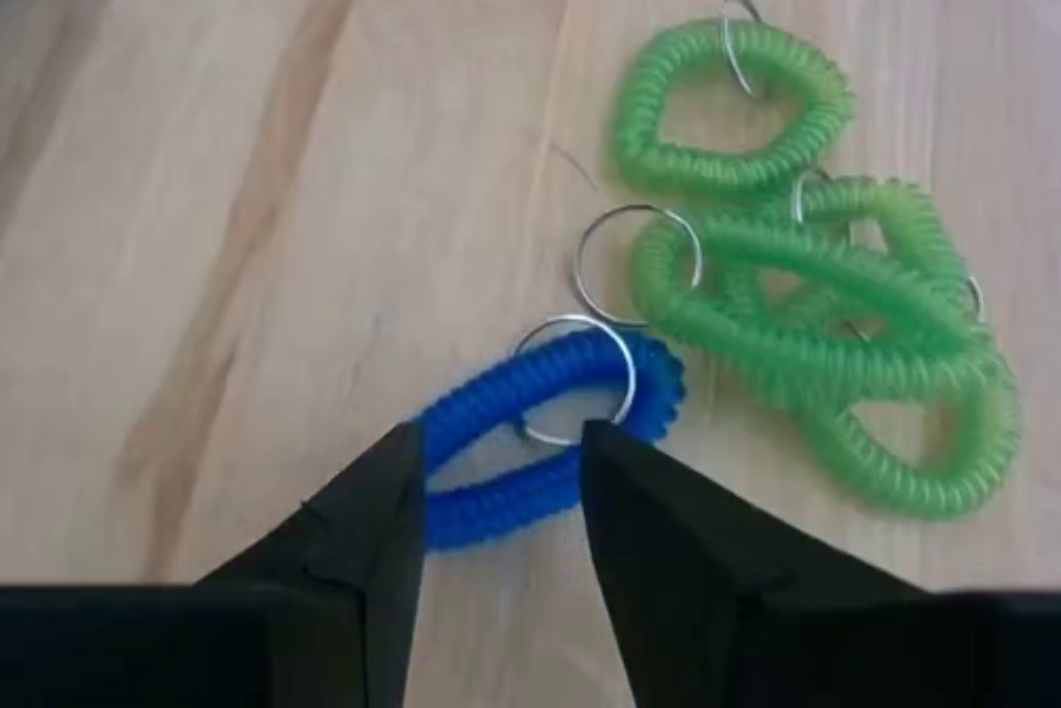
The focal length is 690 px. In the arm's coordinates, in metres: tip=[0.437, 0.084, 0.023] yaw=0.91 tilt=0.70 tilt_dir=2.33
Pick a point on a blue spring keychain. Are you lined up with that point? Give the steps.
Blue spring keychain: at (487, 506)
Spot straight below the gripper: (476, 464)
Error right in the image ≈ 0.000 m
Error up in the image ≈ -0.009 m
Image right, in the arm's axes = (cos(yaw), sin(yaw)) = (cos(0.91), sin(0.91)) = (0.614, 0.790)
Image up, in the arm's axes = (-sin(yaw), cos(yaw)) = (-0.790, 0.614)
Move = error right × image right + error up × image up = 0.000 × (0.614, 0.790) + (-0.009) × (-0.790, 0.614) = (0.007, -0.006) m
New position = tip + move = (0.437, 0.084) + (0.007, -0.006) = (0.444, 0.078) m
Distance to move = √(0.007² + (-0.006)²) = 0.009 m
Lined up (within 0.02 m)? 0.009 < 0.02, so yes
